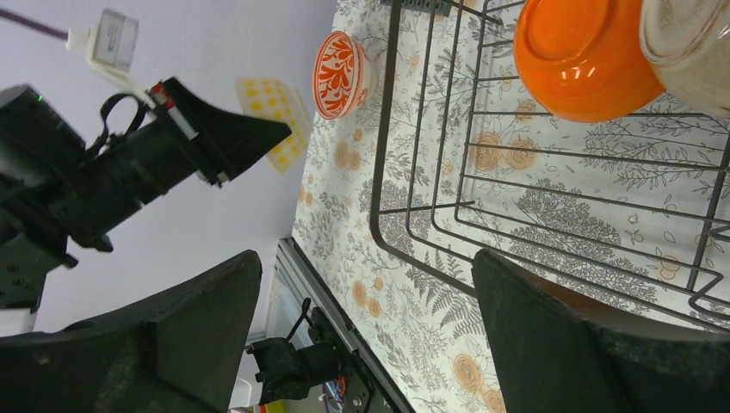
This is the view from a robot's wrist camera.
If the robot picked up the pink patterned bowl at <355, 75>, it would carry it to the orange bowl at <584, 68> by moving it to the right in the frame.
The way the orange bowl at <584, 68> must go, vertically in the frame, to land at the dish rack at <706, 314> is down.
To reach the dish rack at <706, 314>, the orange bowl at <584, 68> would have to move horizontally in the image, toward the right.
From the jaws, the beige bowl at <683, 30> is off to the right as seen in the photo.
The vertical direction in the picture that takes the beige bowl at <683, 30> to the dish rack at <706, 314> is down.
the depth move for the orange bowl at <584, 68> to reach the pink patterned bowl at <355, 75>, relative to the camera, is farther
